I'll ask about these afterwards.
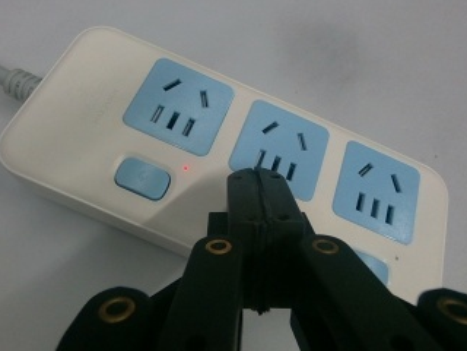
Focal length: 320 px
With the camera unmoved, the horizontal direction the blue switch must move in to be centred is right.
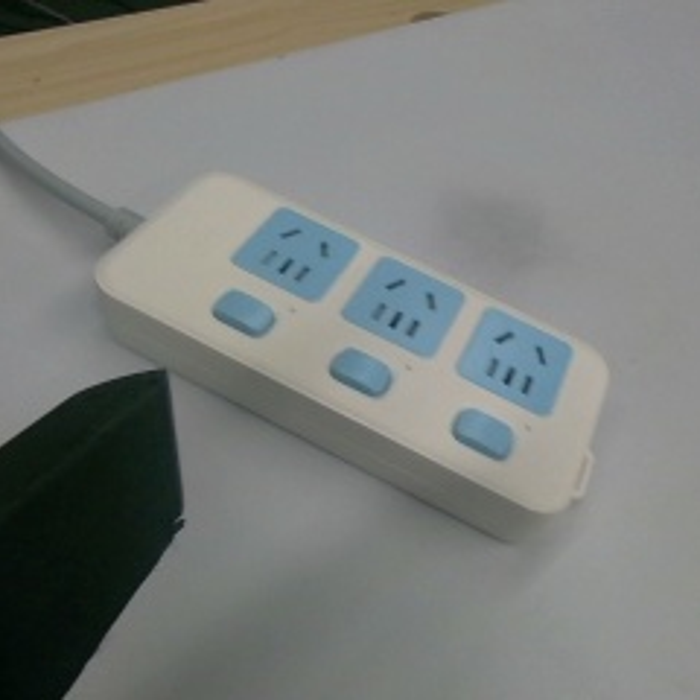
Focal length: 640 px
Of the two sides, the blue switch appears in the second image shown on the right.
